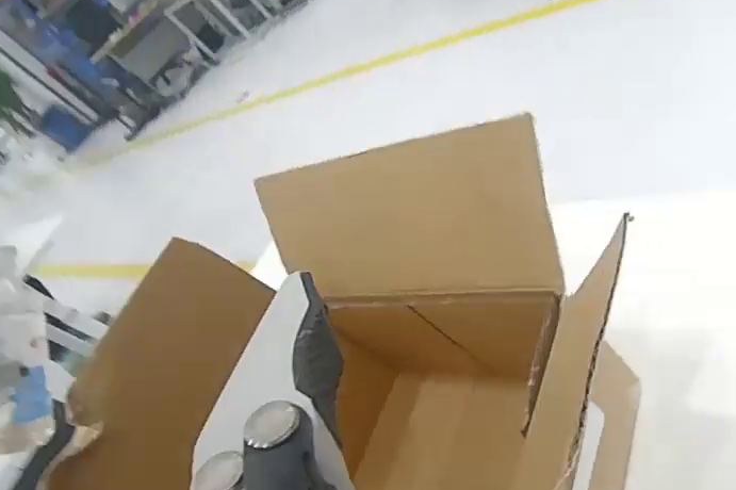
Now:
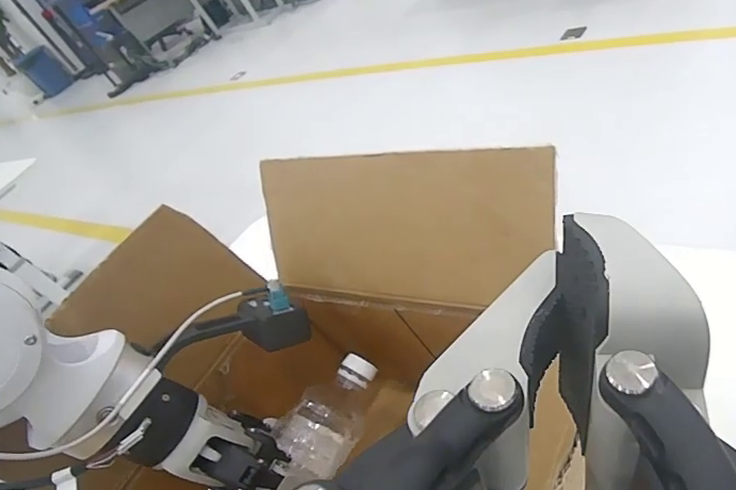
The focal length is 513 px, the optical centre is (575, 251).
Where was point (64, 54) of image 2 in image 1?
[76, 107]
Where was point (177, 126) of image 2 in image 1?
[196, 157]
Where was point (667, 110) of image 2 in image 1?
[668, 52]
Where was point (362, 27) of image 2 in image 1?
[352, 25]
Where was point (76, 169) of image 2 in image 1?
[111, 216]
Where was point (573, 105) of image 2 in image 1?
[572, 66]
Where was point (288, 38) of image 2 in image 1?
[283, 51]
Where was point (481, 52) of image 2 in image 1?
[472, 28]
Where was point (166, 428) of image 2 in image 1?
hidden
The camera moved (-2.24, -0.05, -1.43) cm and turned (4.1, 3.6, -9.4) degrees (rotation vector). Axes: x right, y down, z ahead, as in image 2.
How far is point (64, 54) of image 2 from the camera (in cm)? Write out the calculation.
Same point in image 1: (76, 107)
Lens distortion: too large to triangulate
Depth ≈ 409.7 cm
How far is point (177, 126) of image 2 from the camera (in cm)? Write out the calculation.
Same point in image 1: (196, 157)
Lens distortion: too large to triangulate
Depth ≈ 310.0 cm
